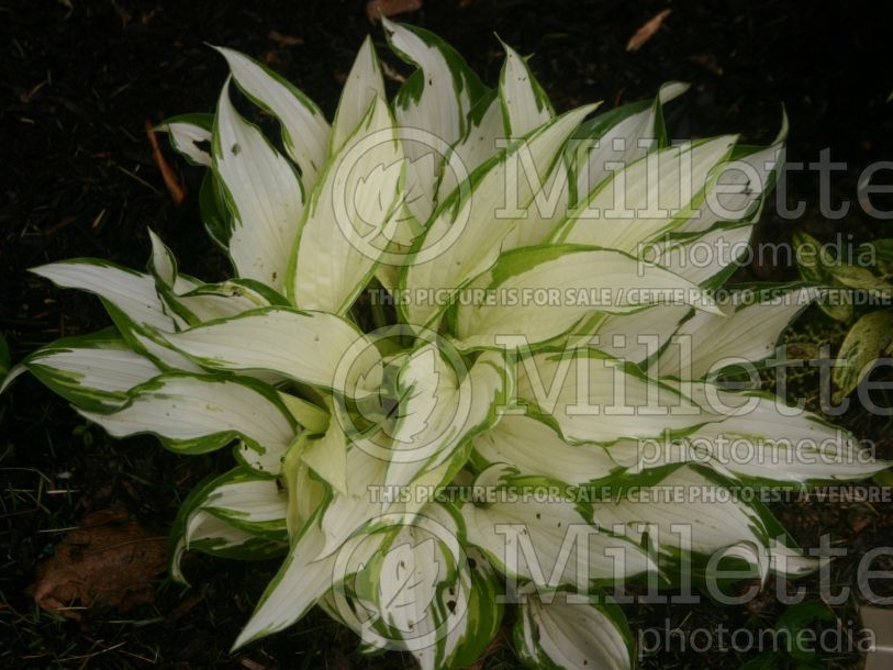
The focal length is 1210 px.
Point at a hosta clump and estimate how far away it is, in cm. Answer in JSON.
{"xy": [460, 360], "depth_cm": 59.4}
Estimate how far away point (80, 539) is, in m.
0.764
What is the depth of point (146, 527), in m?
0.763
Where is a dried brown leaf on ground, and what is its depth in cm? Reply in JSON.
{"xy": [101, 566], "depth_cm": 76.0}
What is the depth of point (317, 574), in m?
0.591
